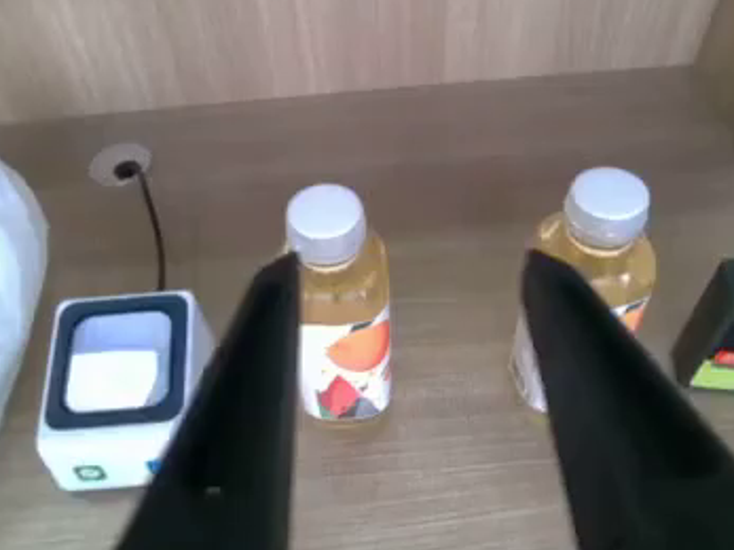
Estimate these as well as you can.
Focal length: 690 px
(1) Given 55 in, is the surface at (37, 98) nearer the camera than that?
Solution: yes
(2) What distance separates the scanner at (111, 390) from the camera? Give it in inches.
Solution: 16.7
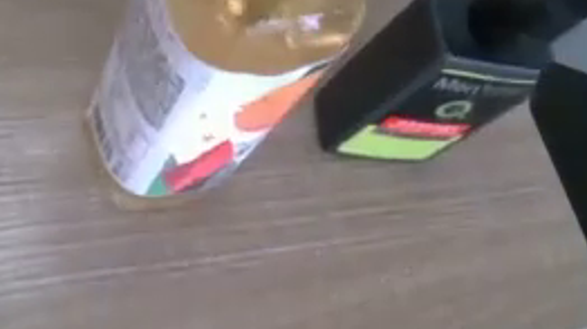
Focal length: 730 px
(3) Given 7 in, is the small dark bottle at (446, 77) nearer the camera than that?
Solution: no
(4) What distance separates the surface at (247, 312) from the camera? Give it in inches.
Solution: 13.1
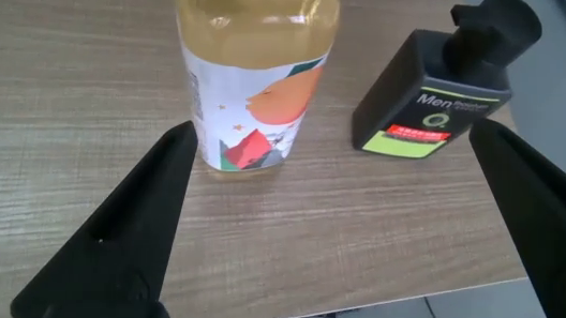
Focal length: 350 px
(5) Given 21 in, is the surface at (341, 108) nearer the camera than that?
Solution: yes
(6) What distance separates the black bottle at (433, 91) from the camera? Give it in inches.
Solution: 7.5
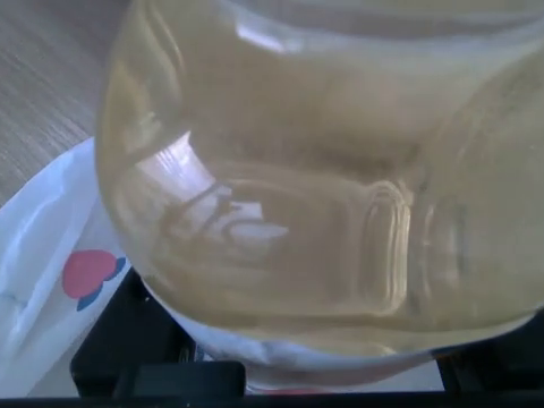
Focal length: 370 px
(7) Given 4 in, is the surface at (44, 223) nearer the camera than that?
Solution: no
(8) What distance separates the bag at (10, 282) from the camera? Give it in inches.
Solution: 6.5
